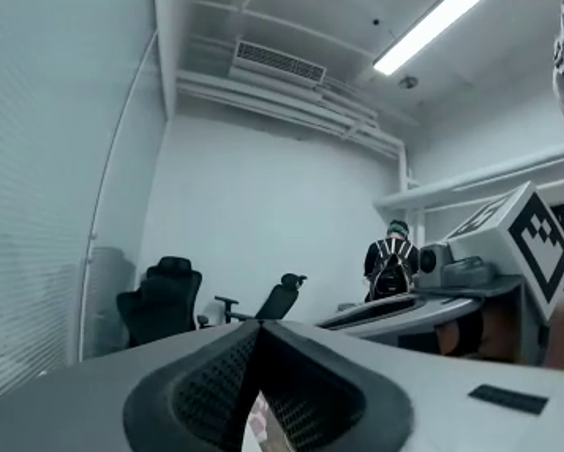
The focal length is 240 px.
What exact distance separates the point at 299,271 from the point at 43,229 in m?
2.41

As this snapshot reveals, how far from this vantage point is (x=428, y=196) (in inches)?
98.83

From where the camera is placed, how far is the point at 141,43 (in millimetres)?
885

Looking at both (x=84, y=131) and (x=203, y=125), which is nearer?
(x=84, y=131)

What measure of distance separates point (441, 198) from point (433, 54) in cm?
158.2

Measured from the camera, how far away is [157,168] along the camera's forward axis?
215.2 cm

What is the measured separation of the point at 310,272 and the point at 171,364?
275.1cm

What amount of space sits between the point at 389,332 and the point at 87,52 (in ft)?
3.20

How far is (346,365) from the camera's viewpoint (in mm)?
70

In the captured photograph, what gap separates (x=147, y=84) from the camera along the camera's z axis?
1.19m

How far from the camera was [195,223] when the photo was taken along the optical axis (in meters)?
2.28

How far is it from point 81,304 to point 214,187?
175.2cm

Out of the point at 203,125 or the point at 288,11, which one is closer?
the point at 288,11

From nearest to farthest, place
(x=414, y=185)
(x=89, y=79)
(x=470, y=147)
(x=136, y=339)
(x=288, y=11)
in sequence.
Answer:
1. (x=89, y=79)
2. (x=136, y=339)
3. (x=288, y=11)
4. (x=470, y=147)
5. (x=414, y=185)

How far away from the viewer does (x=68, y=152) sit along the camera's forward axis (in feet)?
1.88

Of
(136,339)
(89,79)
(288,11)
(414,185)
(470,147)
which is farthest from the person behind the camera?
(414,185)

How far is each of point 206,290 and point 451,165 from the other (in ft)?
10.26

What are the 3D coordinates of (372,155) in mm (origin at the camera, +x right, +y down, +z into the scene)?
(1321, -1001, 3277)

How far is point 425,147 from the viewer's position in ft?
9.46

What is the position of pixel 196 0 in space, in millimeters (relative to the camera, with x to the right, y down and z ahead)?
(-634, -1761, 1311)

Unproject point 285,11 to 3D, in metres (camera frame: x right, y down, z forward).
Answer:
(0.078, -2.046, 1.768)

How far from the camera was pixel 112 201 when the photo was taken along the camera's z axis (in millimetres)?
1076

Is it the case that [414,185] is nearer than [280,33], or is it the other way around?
[280,33]
